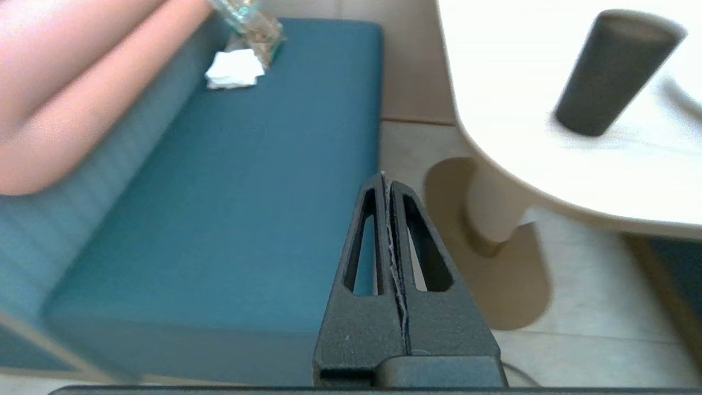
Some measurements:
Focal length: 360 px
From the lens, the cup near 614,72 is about 35.9 centimetres away.
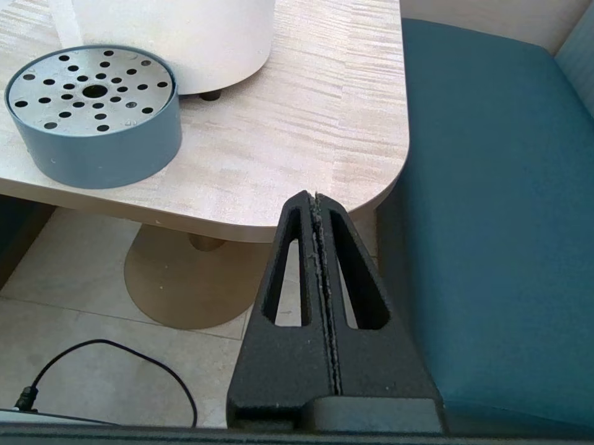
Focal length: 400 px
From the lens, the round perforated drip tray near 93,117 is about 27.4 centimetres away.
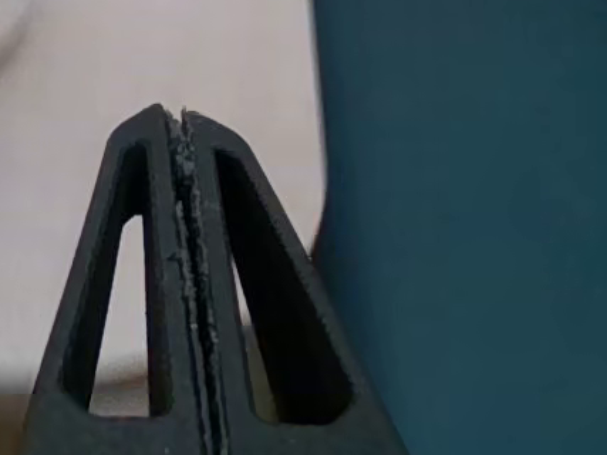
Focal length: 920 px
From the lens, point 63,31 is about 46.6 centimetres away.
